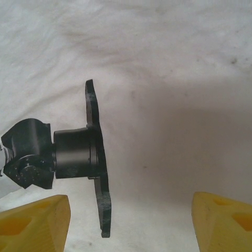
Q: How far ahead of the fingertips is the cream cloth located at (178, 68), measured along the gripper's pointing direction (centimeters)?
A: roughly 9.1 cm
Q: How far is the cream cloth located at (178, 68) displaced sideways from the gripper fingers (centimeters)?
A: right by 3.7 cm
